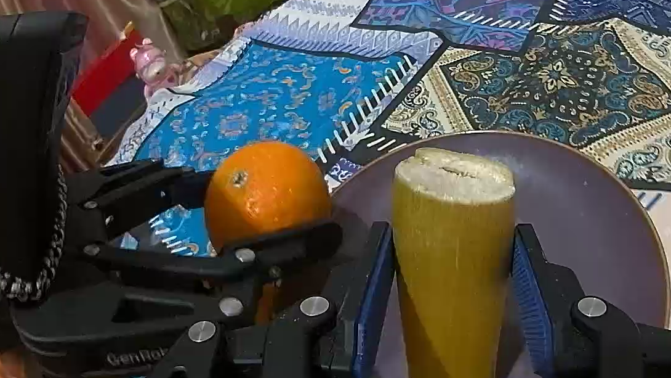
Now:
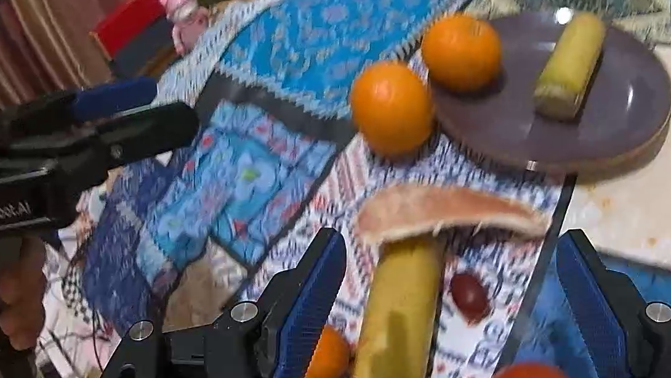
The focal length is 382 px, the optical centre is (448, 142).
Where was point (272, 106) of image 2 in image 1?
hidden
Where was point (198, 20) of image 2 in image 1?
[168, 77]
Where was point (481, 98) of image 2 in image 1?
hidden
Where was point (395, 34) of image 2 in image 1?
hidden
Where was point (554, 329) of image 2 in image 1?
out of view
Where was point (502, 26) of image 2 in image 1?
hidden
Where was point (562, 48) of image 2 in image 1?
hidden
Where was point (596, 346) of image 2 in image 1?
on the gripper
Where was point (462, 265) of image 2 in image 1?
out of view
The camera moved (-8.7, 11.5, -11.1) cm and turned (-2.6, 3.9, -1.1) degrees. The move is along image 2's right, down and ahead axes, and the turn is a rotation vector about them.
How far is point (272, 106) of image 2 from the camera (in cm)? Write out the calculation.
Same point in image 1: hidden, so can't triangulate
Depth by eye ≈ 32.9 cm
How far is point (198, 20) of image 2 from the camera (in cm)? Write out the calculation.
Same point in image 1: (168, 77)
Lens distortion: too large to triangulate
Depth by eye ≈ 80.8 cm
